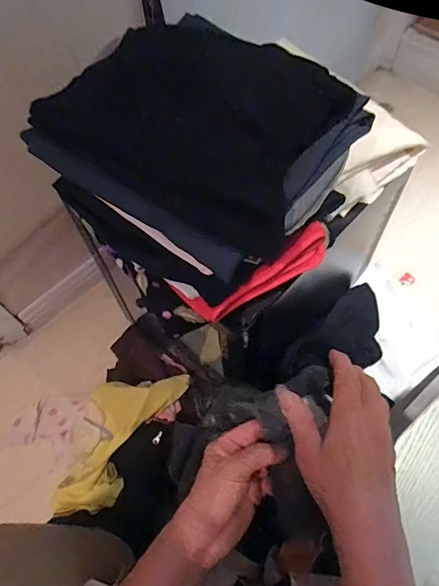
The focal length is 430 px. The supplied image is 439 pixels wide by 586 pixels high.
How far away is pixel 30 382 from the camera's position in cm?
97.7

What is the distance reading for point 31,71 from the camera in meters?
0.72

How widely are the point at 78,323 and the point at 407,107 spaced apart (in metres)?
1.18

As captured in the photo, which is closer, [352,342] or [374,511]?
[374,511]

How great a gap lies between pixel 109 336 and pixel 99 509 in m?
0.36

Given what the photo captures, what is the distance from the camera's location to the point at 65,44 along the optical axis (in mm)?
712

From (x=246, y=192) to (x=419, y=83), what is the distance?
1.15m

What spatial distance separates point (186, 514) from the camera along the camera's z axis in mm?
368

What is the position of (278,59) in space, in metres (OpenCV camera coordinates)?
(0.066, -0.259, 0.477)

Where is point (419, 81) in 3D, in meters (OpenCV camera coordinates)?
(0.609, -0.645, 1.313)

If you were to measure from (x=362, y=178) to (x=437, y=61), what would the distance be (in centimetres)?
97.4

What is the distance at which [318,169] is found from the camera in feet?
1.48

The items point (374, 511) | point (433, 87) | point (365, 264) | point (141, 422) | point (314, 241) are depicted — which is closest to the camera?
point (374, 511)

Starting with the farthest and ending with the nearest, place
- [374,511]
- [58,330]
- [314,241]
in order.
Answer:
[58,330], [314,241], [374,511]

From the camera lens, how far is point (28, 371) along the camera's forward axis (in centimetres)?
99.1

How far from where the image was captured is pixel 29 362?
1001 mm

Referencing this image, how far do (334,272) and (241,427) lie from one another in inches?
21.29

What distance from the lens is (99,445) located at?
0.81m

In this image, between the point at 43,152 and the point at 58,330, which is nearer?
the point at 43,152

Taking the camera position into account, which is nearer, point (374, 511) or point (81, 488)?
point (374, 511)

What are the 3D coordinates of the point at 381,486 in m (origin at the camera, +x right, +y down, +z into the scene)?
(0.117, 0.140, 0.311)

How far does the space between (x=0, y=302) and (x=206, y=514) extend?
2.472 feet

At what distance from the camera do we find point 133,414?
32.19 inches
